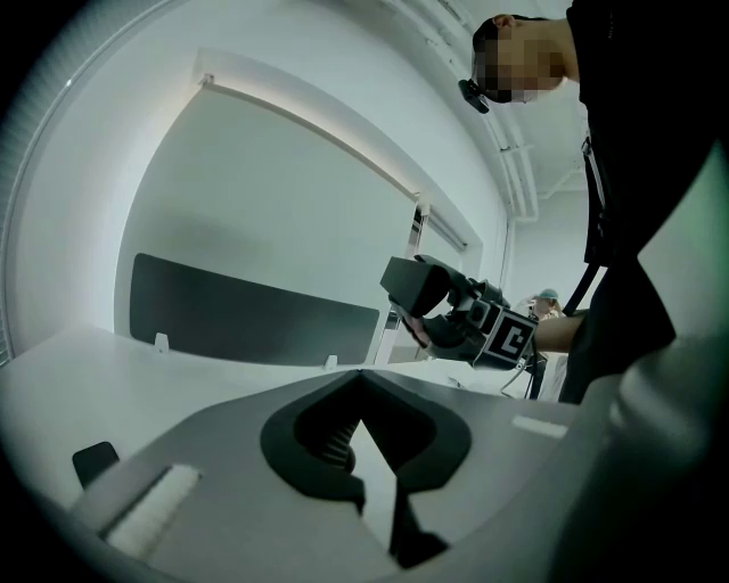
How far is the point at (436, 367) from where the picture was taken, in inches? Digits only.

34.9

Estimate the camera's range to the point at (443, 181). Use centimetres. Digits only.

90.1

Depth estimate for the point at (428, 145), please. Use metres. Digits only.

0.789

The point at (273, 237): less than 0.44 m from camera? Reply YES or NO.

NO.

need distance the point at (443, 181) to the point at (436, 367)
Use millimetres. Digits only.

1112

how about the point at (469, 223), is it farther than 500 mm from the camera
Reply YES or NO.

YES.

